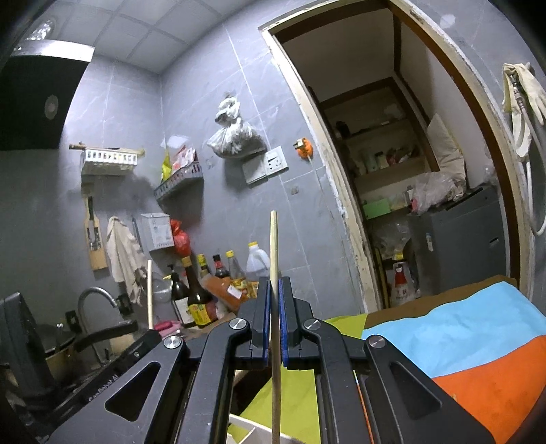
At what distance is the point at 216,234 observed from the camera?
87.2 centimetres

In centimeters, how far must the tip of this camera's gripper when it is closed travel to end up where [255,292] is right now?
61.2

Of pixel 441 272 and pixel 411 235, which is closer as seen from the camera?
pixel 441 272

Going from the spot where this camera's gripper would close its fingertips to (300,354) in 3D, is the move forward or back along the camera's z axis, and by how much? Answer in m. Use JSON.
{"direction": "back", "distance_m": 0.063}

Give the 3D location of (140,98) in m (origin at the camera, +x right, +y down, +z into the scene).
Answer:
(-0.768, -0.762, 0.886)

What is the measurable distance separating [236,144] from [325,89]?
1.585m

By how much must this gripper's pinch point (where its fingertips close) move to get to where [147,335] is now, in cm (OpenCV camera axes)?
(-11.5, 6.3, 2.2)

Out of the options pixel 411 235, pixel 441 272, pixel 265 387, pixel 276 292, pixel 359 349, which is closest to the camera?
pixel 359 349

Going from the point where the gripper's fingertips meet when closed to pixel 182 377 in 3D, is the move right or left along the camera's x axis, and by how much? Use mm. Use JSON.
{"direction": "left", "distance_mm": 32}

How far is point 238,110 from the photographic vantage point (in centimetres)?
69.4

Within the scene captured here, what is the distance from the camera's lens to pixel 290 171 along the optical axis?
2.300 feet

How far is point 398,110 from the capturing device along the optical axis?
57.54 inches

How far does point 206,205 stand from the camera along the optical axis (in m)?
0.887

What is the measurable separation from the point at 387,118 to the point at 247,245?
1772 mm

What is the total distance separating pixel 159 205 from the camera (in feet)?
2.963

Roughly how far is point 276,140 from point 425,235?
0.904 metres

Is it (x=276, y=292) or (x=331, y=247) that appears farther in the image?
(x=331, y=247)

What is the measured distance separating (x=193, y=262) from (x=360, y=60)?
6.857ft

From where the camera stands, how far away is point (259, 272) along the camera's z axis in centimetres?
69.7

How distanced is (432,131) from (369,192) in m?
0.832

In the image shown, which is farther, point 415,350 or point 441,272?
point 441,272

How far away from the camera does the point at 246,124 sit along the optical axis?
2.286 ft

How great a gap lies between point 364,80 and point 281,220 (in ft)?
5.920

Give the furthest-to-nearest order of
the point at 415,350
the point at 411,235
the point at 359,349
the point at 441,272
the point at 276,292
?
the point at 411,235 > the point at 441,272 > the point at 415,350 > the point at 276,292 > the point at 359,349

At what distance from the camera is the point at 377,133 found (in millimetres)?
1635

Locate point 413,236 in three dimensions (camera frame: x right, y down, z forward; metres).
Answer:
(0.953, 0.059, 1.173)

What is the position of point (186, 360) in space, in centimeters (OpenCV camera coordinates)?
(-3.1, 4.8, 6.0)
